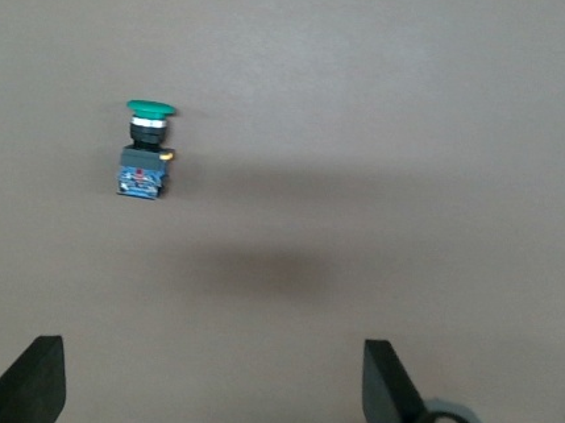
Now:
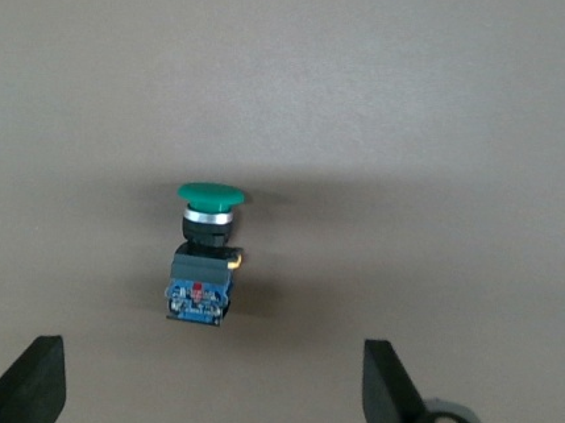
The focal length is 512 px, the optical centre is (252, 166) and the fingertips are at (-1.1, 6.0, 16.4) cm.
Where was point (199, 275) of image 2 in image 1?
[141, 163]
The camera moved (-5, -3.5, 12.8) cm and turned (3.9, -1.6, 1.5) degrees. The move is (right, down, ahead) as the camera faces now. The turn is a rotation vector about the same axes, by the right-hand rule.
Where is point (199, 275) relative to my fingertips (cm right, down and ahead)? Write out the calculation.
Match in image 1: (141, 163)
Lens distortion: small
With the camera's turn undone = (141, 163) rotated by (-3.9, 1.6, -1.5) degrees = (156, 201)
Parallax in y = 201 - 275 = -74 px
Pixels from centre = 201 - 166 = 35 px
Depth = (focal length * move down - pixels from centre * move ahead) / parallax = (512 * (-3.5) - 35 * 12.8) / (-74) = (-1792 - 448) / (-74) = -2240 / (-74) = 30.3 cm
Right of the camera = (x - centre x) * depth / focal length = (199 - 252) * 30.3 / 512 = -3.1 cm
Down from the camera = (y - centre y) * depth / focal length = (275 - 166) * 30.3 / 512 = 6.5 cm
From the fingertips = (right, down, depth) - fingertips = (-3.1, 6.5, 30.3) - (-1.1, 6.0, 16.4) = (-2.0, 0.5, 13.9) cm
Between the fingers? no
